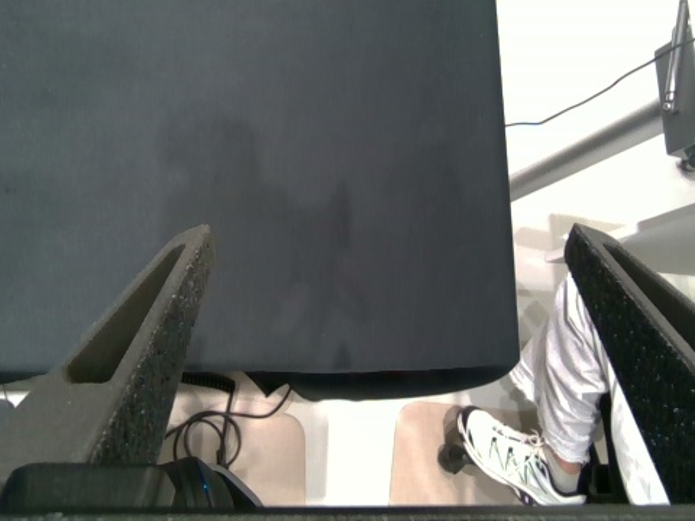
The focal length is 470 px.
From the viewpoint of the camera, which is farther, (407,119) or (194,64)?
(407,119)

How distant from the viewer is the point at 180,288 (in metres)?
0.099

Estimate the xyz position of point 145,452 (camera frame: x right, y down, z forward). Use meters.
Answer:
(-0.036, 0.034, 0.083)

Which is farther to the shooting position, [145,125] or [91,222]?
[145,125]

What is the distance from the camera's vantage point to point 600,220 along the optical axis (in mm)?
1390

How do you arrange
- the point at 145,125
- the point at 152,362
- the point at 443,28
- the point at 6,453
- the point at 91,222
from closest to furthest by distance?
the point at 6,453
the point at 152,362
the point at 91,222
the point at 145,125
the point at 443,28

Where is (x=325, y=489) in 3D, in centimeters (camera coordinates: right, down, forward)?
(-4.6, 46.6, 95.0)

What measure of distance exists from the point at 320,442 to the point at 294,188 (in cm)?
75.8

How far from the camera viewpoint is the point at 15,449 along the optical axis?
64 millimetres

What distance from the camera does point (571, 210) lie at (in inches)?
53.79

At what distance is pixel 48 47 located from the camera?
301mm

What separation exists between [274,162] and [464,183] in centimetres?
15.5

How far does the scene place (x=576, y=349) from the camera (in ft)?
2.617

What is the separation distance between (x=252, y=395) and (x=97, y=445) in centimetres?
91.6

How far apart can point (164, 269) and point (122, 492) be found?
54 mm

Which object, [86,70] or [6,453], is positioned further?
[86,70]

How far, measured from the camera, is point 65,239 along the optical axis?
0.285 metres

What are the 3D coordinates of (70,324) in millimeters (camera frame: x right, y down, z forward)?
(-165, 38, 278)

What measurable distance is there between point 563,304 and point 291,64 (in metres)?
0.659

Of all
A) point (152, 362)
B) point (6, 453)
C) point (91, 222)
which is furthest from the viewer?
point (91, 222)

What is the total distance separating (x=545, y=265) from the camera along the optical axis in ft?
4.260

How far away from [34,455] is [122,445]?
1.3 centimetres

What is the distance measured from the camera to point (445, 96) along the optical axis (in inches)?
15.44
